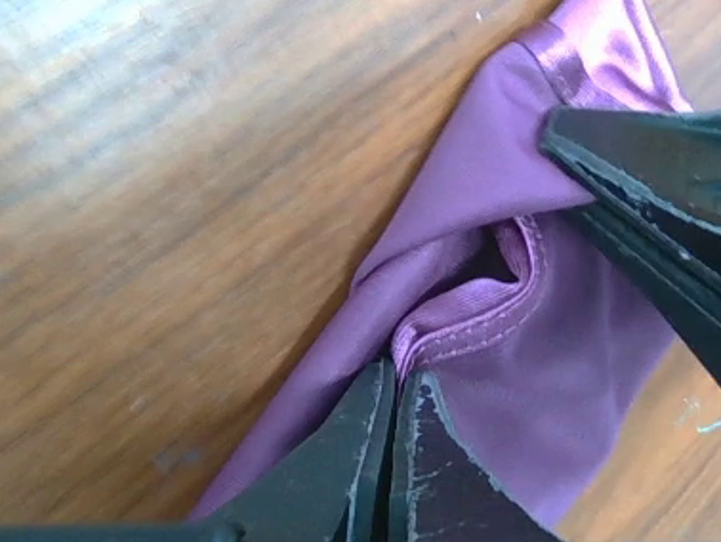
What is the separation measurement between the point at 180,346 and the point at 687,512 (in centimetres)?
18.4

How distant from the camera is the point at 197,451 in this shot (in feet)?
0.46

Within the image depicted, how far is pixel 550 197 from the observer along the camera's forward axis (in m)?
0.14

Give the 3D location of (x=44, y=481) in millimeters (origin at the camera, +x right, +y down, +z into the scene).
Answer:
(-51, 34, 126)

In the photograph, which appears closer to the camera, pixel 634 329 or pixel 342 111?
pixel 342 111

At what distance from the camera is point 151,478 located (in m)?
0.14

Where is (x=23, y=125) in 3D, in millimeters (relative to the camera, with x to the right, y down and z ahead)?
(-49, -21, 114)

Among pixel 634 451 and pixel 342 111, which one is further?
pixel 634 451

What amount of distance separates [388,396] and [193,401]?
3.6cm

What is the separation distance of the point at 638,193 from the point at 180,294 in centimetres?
8.2

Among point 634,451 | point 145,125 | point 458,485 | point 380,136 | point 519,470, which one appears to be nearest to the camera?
point 458,485

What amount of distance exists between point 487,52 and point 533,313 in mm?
56

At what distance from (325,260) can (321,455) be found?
53 millimetres

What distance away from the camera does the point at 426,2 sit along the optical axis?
0.476ft

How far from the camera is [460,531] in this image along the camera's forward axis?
0.07 metres

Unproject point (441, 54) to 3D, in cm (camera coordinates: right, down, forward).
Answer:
(1.7, -4.4, 14.9)

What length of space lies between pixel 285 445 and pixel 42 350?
4.4cm

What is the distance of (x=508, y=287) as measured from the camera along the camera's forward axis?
149 mm

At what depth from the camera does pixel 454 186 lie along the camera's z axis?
143 mm

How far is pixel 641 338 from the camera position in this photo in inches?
6.97

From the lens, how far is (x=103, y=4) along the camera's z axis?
0.12 m

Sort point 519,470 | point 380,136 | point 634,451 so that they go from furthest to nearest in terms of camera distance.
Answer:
1. point 634,451
2. point 519,470
3. point 380,136
